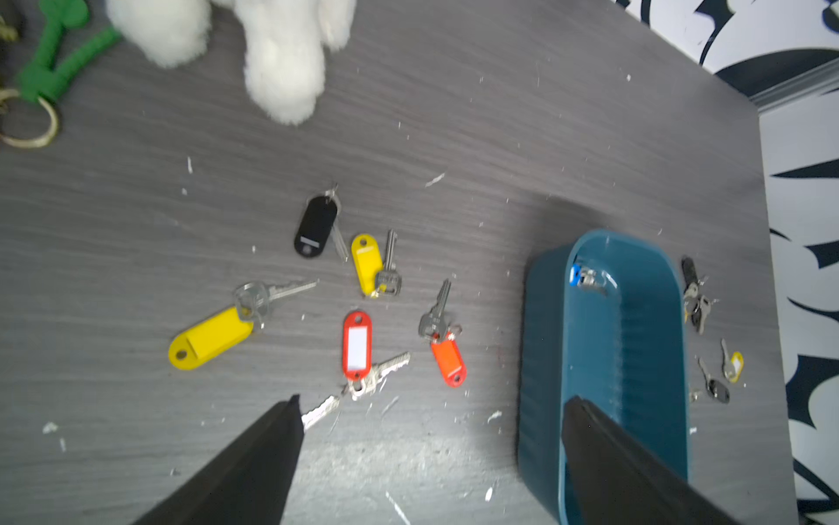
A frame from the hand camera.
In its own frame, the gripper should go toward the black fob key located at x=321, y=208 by 3.2 inches left and 0.5 inches up.
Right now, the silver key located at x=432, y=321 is 6.4 inches from the gripper tips.
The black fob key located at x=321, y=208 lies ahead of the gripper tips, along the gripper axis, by 6.2 inches.
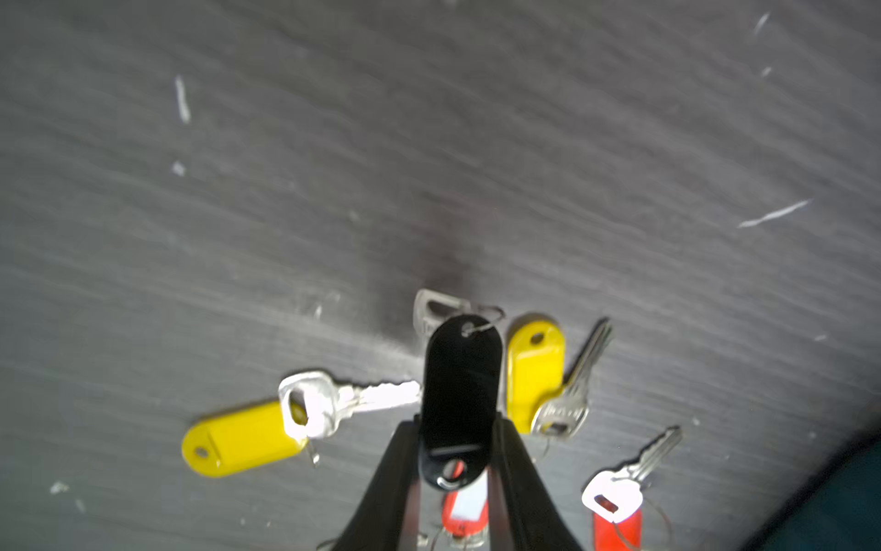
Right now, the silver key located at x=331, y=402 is 1.9 inches from the gripper tips.
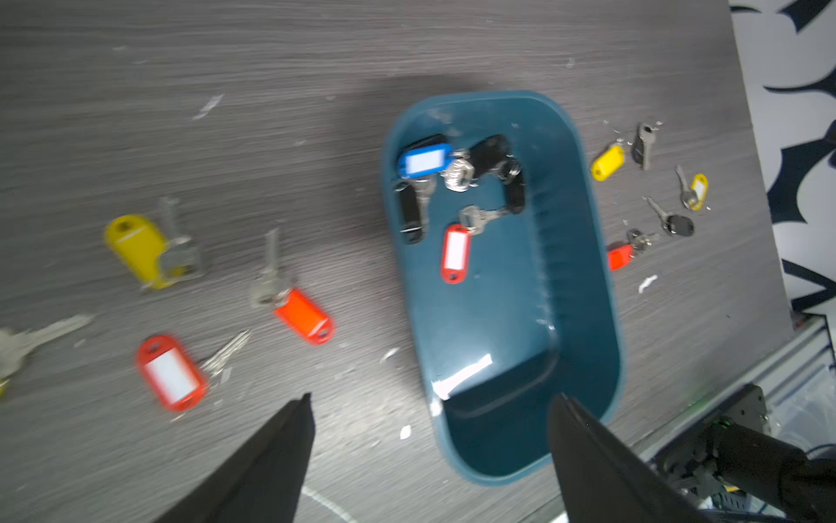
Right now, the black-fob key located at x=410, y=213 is 6.3 inches from the gripper tips.
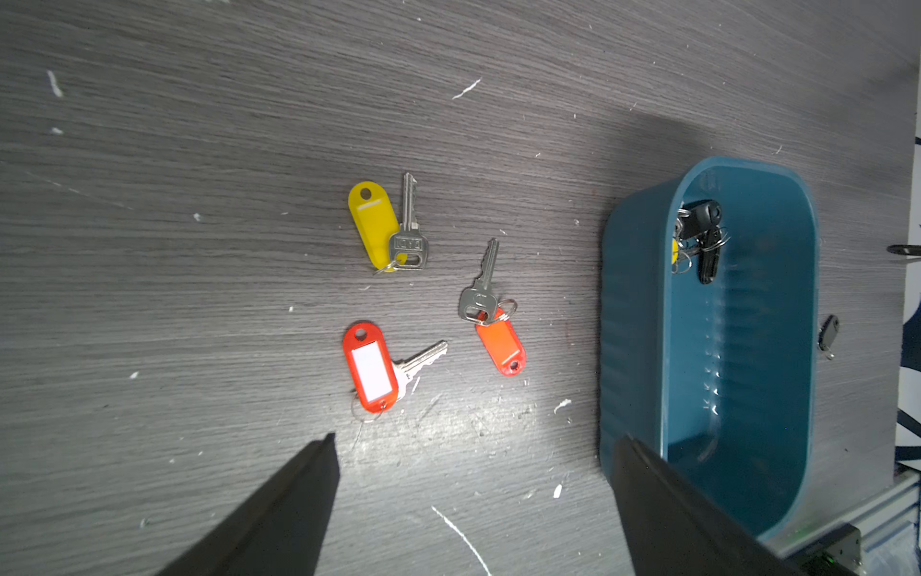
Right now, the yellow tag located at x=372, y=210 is 5.2 inches from the gripper tips.
